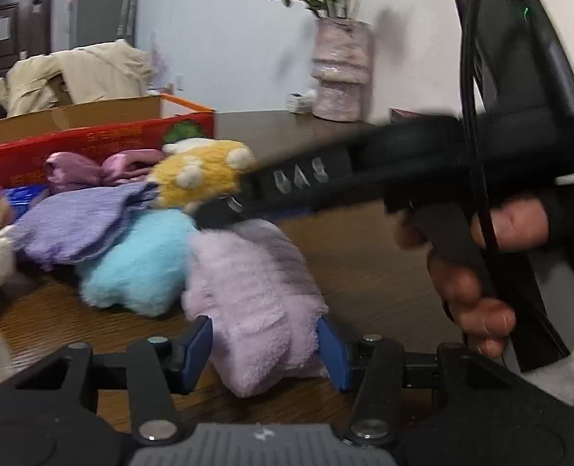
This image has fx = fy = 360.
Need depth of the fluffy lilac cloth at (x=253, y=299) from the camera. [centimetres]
15.1 cm.
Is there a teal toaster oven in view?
No.
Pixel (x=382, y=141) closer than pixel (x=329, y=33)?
Yes.
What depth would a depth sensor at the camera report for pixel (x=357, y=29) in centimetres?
69.0 cm.
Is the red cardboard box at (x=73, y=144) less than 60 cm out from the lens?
Yes.
